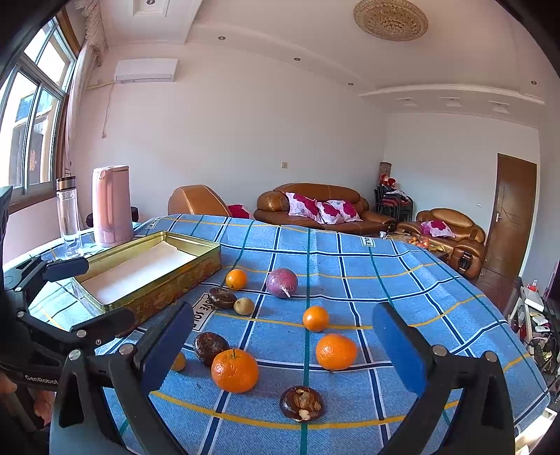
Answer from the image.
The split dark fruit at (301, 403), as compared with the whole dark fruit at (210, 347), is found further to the right in the image.
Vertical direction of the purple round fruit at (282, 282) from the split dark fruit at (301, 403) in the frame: up
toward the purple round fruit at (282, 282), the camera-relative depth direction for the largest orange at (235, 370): farther
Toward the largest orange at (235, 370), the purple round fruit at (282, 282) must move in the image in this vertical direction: down.
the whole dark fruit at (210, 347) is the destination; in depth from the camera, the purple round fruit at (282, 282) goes closer
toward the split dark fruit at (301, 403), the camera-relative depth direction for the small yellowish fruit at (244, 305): closer
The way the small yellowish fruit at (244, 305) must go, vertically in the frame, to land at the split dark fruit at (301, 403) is down.
